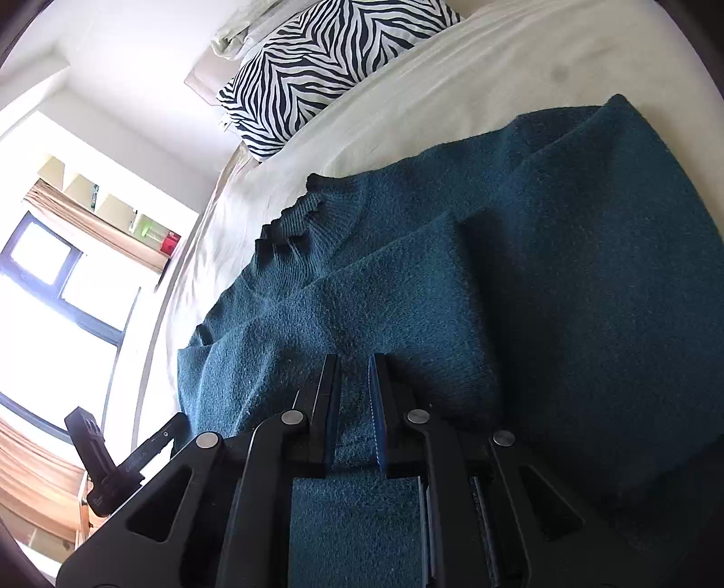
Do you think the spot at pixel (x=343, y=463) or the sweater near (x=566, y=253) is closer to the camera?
The sweater near (x=566, y=253), I think.

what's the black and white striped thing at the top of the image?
a zebra-print pillow

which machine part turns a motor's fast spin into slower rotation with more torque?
a reduction gearbox

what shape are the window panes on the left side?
They look rectangular, set in a dark straight-edged frame.

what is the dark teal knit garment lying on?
a bed with a cream sheet

